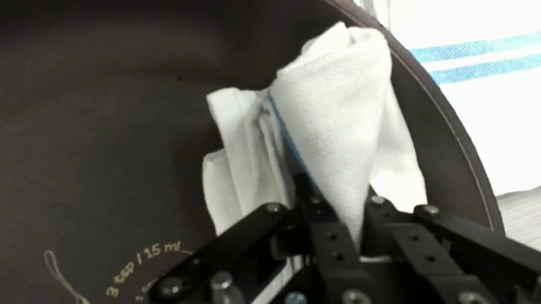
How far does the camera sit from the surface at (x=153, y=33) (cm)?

14.4 cm

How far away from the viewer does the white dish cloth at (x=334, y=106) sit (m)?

0.128 m

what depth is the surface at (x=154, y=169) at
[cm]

16.0 cm

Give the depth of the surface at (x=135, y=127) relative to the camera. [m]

0.158 m

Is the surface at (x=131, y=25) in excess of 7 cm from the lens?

yes

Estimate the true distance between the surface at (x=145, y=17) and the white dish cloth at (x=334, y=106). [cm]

9.2 cm

